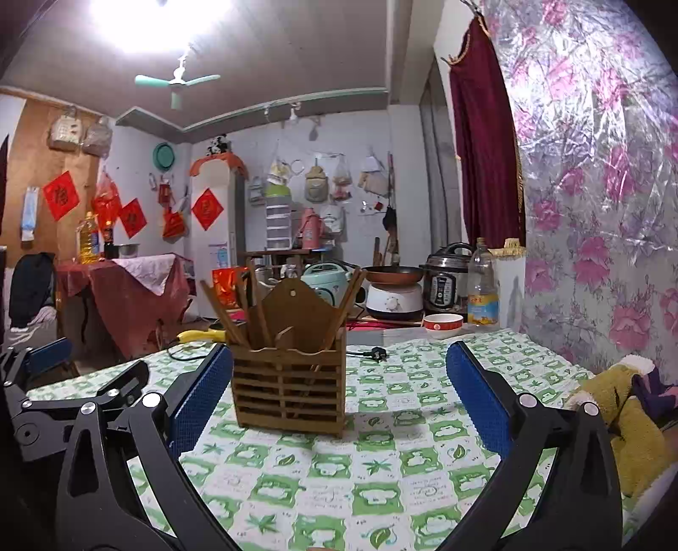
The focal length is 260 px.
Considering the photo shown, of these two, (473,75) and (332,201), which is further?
(332,201)

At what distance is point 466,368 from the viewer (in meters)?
0.091

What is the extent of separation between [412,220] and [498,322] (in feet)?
5.699

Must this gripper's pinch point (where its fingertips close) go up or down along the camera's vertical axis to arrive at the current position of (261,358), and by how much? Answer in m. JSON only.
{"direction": "down", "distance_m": 0.067}

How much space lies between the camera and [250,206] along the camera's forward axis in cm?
267.8

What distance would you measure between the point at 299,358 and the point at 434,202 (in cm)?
229.9

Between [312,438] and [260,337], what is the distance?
0.506ft

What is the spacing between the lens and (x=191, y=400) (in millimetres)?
73

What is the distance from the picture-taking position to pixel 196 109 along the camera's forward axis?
1.989m

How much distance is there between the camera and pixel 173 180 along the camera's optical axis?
2.657 metres

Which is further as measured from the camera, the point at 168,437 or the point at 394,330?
the point at 394,330

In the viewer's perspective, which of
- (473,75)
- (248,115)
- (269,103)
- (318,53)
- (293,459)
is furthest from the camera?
(248,115)

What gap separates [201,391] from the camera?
81mm

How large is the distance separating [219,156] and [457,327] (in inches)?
105.16

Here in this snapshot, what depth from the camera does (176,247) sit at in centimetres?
275.1

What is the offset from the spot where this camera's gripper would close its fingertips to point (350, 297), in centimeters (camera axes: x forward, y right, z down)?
(19.6, 1.2, -0.3)

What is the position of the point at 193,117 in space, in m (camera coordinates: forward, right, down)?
(2.135, -1.587, -1.660)

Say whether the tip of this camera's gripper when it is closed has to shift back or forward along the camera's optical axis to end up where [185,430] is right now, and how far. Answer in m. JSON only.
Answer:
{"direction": "back", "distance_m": 0.065}

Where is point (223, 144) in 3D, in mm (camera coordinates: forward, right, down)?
(2395, -1267, -1377)

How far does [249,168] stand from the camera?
8.697ft

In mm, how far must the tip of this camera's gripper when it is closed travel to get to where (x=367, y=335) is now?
692

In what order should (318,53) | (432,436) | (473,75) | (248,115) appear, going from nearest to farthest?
1. (432,436)
2. (473,75)
3. (318,53)
4. (248,115)

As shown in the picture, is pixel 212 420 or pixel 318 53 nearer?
pixel 212 420

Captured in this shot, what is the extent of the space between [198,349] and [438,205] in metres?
2.243

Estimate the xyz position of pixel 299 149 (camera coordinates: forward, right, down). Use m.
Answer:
(2.561, -0.432, -1.302)

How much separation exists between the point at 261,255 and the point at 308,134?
1.398 meters

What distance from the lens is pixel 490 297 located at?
2.278 feet
